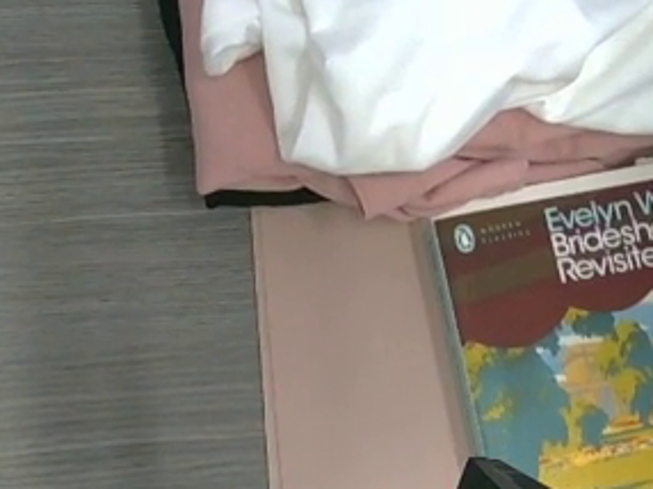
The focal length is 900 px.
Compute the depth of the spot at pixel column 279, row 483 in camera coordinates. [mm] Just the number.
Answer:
346
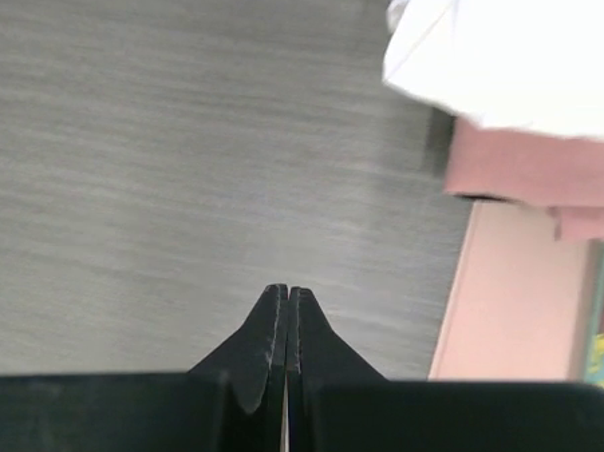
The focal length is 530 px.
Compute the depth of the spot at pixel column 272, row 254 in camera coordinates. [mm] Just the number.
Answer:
319
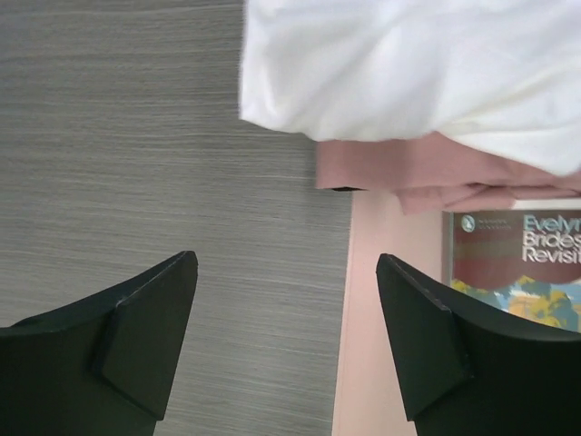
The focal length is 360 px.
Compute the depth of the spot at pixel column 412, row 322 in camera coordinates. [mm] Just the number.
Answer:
108
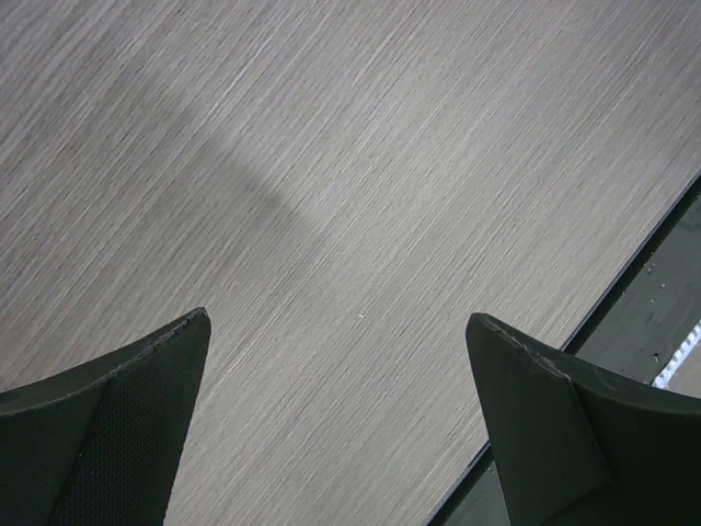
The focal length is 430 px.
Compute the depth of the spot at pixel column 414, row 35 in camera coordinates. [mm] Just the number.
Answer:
268
